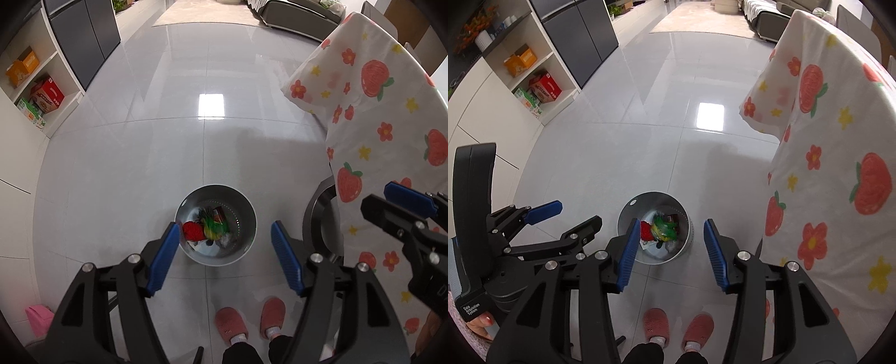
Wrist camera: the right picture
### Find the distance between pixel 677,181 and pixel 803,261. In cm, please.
Straight line: 70.3 cm.

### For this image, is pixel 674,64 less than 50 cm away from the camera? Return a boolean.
False

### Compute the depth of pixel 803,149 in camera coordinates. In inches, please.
Depth: 7.5 in.

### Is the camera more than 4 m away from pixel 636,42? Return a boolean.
False

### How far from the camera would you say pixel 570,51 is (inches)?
Estimated at 36.2 in.

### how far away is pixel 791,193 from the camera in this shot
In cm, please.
I'd say 21.6 cm.

